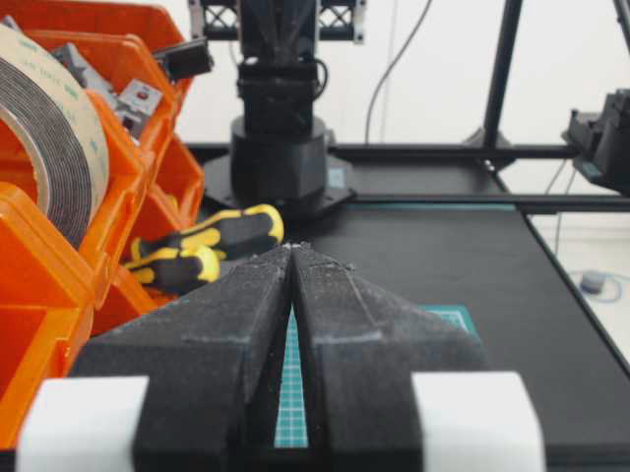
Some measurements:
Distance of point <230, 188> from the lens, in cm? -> Its depth is about 80.0 centimeters.
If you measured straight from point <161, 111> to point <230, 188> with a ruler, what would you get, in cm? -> Roughly 41.6 centimeters in a straight line.
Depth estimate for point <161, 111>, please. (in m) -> Point <161, 111> sits about 0.385 meters away.
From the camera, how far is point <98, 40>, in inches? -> 14.8 inches from the camera.
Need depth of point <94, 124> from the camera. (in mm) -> Maybe 259 millimeters.
